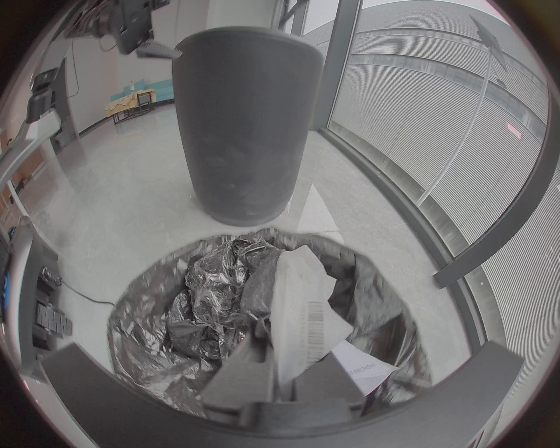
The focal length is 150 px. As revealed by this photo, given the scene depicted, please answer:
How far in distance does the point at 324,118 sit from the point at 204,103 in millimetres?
1355

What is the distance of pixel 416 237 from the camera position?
0.51 m

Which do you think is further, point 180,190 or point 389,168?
point 389,168

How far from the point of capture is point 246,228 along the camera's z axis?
0.43m

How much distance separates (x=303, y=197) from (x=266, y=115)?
0.38m

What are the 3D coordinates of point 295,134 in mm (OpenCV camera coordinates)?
(33, -183, 281)

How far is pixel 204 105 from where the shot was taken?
19.2cm

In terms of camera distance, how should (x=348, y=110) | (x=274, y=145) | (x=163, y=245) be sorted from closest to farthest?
(x=274, y=145)
(x=163, y=245)
(x=348, y=110)

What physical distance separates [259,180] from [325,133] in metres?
1.19

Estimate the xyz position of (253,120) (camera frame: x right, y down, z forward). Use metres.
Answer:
(-0.044, -0.174, 0.220)

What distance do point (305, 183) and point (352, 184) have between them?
264mm

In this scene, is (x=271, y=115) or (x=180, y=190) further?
(x=180, y=190)

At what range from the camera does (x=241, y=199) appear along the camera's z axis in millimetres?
342

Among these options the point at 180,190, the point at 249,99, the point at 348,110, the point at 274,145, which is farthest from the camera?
the point at 348,110

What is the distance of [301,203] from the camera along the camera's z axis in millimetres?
547

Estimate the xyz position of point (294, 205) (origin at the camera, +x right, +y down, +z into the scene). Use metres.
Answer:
(0.052, -0.069, 0.538)

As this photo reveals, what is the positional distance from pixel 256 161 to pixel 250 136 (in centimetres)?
5.2

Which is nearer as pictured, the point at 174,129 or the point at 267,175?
the point at 267,175

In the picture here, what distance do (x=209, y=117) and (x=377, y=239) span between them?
1.919 feet

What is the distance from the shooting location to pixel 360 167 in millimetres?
863

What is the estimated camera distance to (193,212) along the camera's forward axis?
43.9 cm

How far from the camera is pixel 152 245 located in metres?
0.34

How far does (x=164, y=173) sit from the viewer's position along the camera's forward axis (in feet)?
1.85
